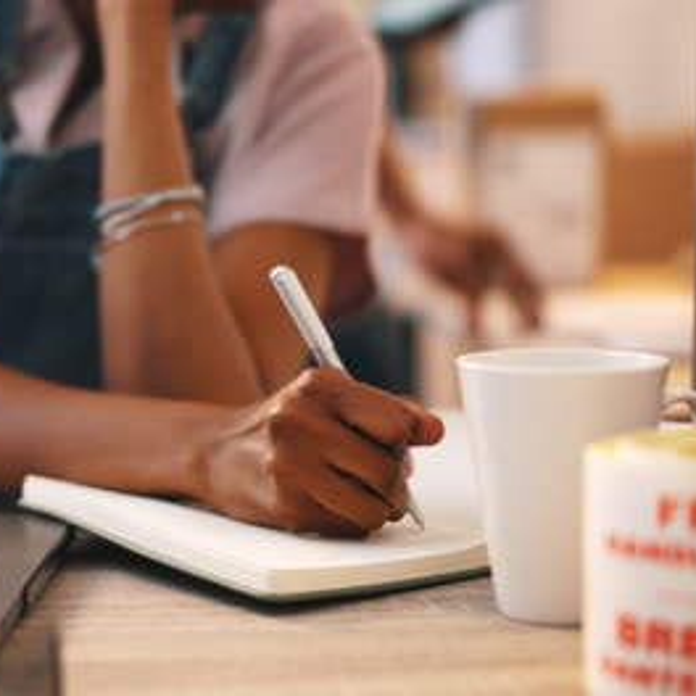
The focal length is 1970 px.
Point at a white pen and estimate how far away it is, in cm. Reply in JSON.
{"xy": [317, 338], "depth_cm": 87.3}
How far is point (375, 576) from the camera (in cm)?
80.6
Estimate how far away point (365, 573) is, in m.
0.804
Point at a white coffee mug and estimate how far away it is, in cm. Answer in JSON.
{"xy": [549, 457], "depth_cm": 74.6}
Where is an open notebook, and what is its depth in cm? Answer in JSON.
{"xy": [280, 549], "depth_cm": 82.8}
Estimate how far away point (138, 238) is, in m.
1.248
